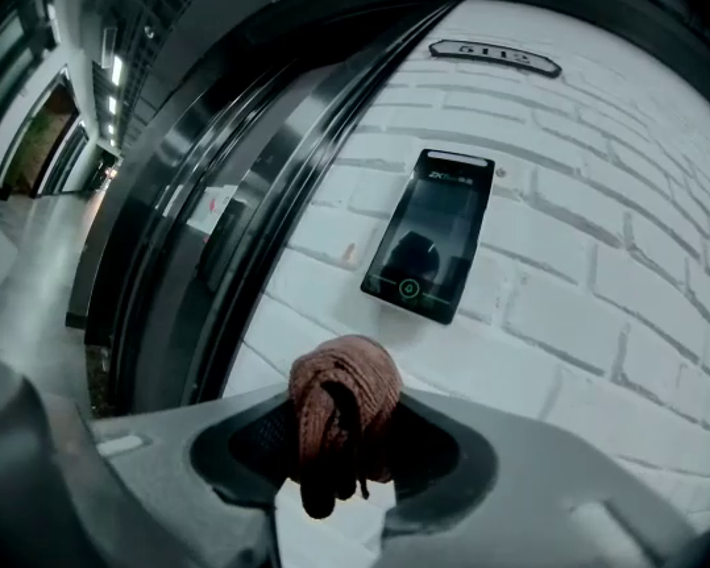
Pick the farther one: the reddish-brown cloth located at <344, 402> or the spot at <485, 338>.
spot at <485, 338>
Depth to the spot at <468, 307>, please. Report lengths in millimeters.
150
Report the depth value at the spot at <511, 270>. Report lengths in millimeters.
145
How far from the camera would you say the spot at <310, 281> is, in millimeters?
203
